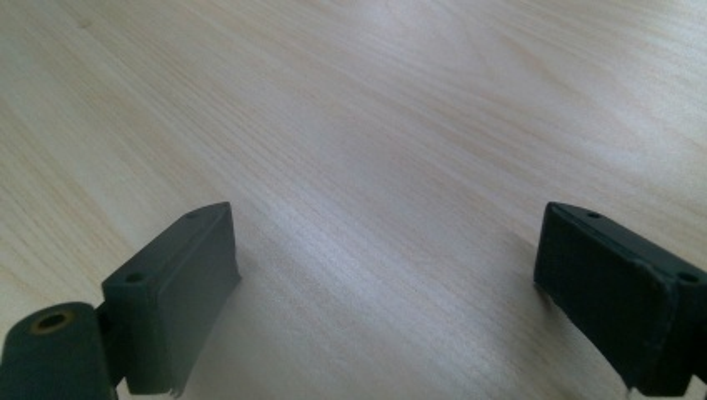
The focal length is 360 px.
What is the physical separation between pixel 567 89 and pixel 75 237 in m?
0.17

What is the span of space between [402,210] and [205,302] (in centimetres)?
6.1

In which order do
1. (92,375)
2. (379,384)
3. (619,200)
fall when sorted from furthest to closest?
(619,200) > (379,384) > (92,375)

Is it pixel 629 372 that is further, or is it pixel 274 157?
pixel 274 157

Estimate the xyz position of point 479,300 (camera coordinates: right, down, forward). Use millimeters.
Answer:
(34, 27, 98)

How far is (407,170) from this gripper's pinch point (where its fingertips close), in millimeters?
19

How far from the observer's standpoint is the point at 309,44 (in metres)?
0.15

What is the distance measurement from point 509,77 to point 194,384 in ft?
0.47

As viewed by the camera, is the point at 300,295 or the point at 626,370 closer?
the point at 626,370

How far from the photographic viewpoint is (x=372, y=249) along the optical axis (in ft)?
0.34

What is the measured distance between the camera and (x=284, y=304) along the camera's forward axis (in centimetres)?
9.8

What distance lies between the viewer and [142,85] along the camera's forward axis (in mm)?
137

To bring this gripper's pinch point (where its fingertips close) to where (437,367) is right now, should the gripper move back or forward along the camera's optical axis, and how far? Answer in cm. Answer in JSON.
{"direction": "back", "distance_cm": 2.2}

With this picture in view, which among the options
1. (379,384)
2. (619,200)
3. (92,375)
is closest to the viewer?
(92,375)

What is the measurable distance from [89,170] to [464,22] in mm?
152

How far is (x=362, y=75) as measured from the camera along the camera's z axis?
5.41 inches

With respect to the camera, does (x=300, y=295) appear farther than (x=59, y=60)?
No

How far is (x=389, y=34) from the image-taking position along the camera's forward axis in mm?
148

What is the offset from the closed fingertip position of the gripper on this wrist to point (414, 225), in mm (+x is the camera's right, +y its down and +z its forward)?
(9, 1, -4)

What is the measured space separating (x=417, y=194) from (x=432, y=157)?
15mm

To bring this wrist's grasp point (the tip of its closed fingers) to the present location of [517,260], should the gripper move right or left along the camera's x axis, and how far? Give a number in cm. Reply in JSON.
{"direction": "right", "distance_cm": 3.8}

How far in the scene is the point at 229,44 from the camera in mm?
147

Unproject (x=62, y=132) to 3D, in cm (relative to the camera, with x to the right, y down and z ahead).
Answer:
(-10.2, -2.4, 12.6)

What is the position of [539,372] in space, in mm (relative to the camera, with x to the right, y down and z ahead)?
(46, 43, 89)

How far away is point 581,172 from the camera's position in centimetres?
11.6

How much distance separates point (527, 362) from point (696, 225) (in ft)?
0.23

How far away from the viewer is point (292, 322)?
9.6 cm
